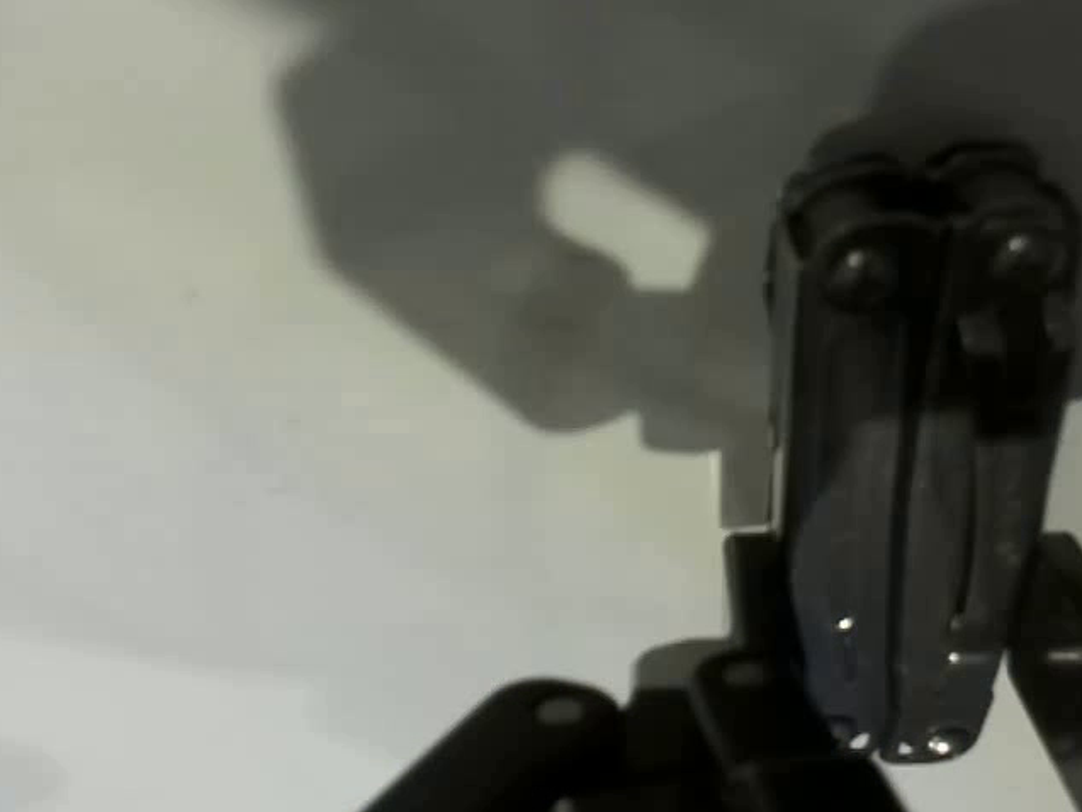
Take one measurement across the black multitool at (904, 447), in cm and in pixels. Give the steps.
Actual size ~ 3.2 cm
Endpoints: (775, 437), (1054, 460)
Size in the image = sqrt((1054 - 775)**2 + (460 - 437)**2) = 280 px
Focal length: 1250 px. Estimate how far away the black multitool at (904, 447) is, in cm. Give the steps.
Distance from the camera = focal length * actual size / size in the image = 1250 * 3.2 / 280 = 14.3 cm
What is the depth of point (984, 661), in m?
0.158
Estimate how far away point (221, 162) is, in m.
0.126
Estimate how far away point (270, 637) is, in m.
0.190
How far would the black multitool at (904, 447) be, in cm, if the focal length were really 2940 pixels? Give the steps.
Distance from the camera = focal length * actual size / size in the image = 2940 * 3.2 / 280 = 33.6 cm
